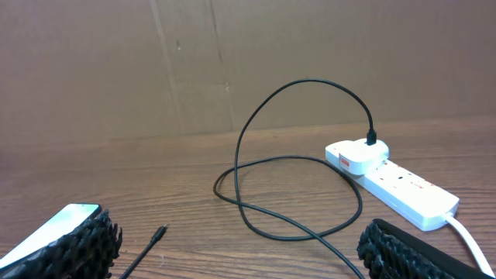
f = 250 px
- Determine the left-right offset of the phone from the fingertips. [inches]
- 11.4 inches to the left.
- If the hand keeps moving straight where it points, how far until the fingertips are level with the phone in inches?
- Approximately 10.2 inches.
